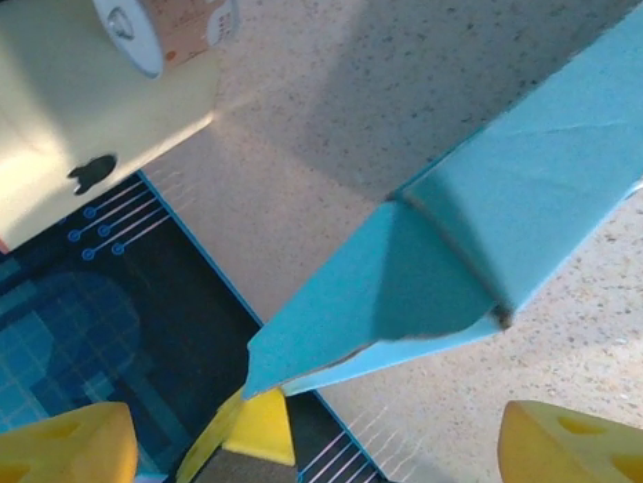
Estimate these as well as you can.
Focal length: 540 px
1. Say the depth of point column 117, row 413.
~8.7 cm
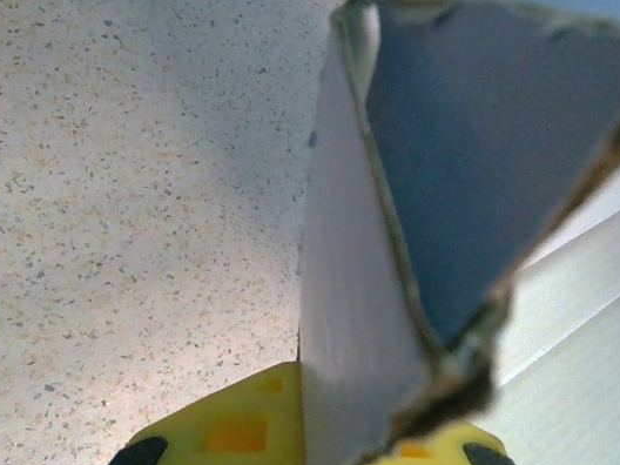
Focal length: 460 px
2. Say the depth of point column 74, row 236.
~24.6 cm
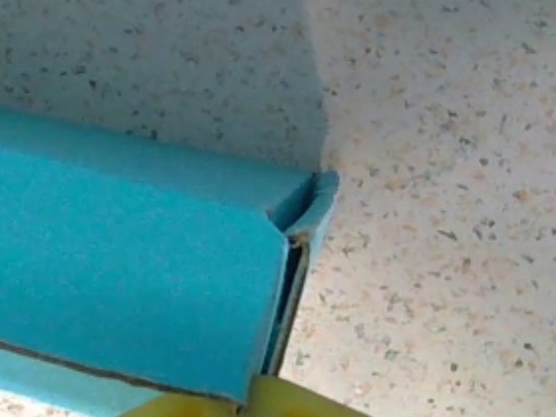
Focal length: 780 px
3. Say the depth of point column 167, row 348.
~8.6 cm
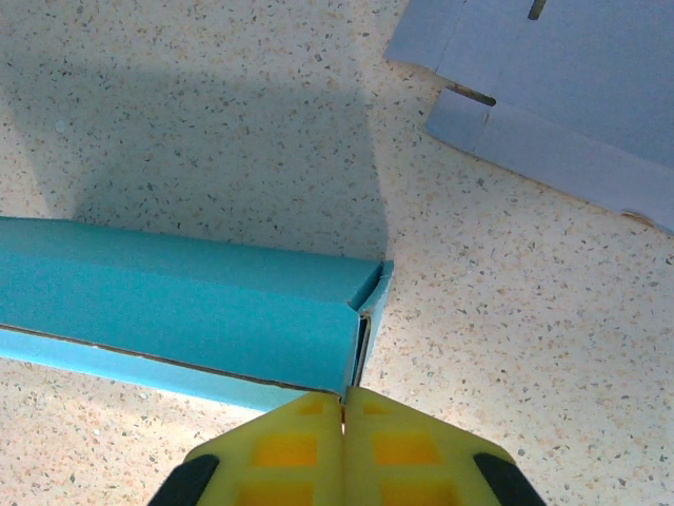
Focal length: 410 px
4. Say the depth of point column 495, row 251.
~21.5 cm
